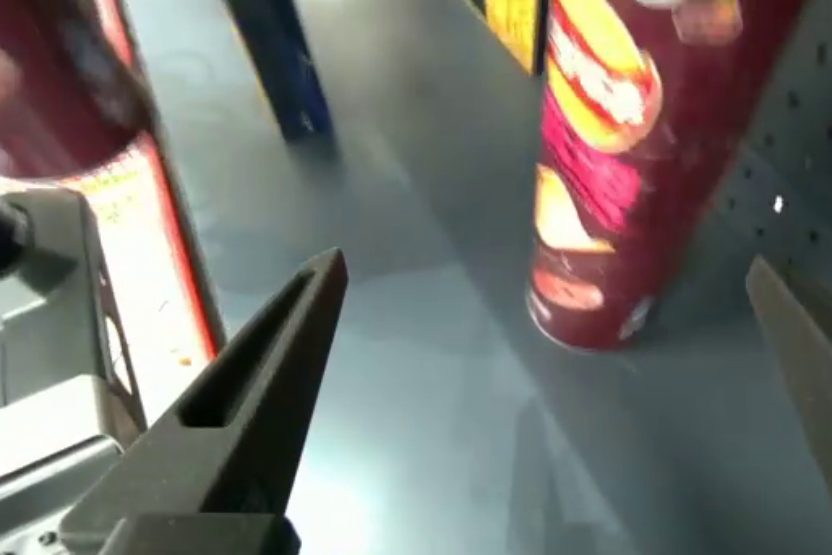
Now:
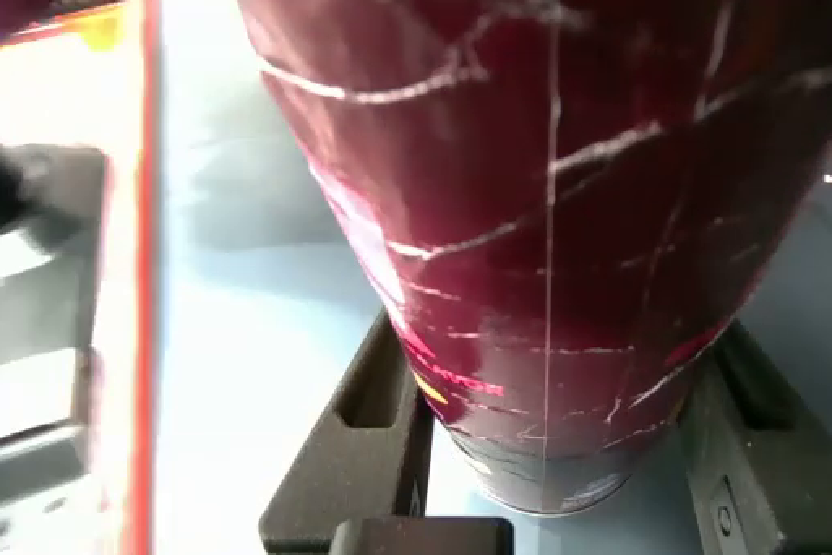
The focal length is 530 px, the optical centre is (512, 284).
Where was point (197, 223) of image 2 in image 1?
[228, 252]
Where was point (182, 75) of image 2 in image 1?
[182, 128]
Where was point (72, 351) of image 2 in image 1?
[89, 378]
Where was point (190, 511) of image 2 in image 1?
hidden
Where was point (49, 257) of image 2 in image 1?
[46, 298]
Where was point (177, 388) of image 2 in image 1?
hidden
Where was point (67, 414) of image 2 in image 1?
[99, 432]
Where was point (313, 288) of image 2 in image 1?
hidden
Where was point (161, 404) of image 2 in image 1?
hidden
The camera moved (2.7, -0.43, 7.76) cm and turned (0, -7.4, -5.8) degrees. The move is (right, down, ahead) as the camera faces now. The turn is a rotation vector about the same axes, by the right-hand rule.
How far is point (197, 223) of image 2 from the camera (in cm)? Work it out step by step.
Same point in image 1: (228, 252)
Lens distortion: small
Corrected for the turn = (228, 252) rotated by (0, 7.4, 5.8) degrees = (315, 230)
Parallax in x = 315 − 197 = 118 px
Pixels from centre = 315 − 512 = -197 px
Depth = (focal length × move right − pixels from centre × move ahead) ÷ parallax = (530 × 2.7 − (-197) × 7.76) ÷ 118 = (1431 − (-1528.72)) ÷ 118 = 2959.72 ÷ 118 = 25.1 cm
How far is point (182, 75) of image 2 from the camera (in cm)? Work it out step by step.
Same point in image 1: (182, 128)
Lens distortion: small
Corrected for the turn = (182, 128) rotated by (0, 7.4, 5.8) degrees = (286, 111)
Parallax in x = 286 − 182 = 104 px
Pixels from centre = 286 − 512 = -226 px
Depth = (focal length × move right − pixels from centre × move ahead) ÷ parallax = (530 × 2.7 − (-226) × 7.76) ÷ 104 = (1431 − (-1753.76)) ÷ 104 = 3184.76 ÷ 104 = 30.6 cm
